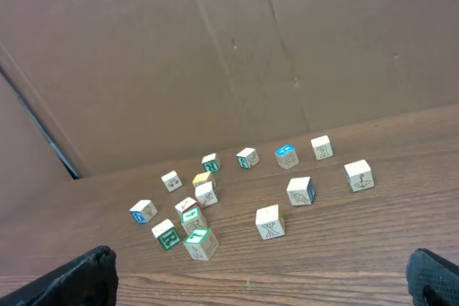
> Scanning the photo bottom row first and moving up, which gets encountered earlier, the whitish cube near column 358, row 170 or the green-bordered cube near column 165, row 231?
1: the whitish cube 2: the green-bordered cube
2
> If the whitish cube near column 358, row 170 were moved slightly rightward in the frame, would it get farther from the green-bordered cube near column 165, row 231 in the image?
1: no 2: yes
2
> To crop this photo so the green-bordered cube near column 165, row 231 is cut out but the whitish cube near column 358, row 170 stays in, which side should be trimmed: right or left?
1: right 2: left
2
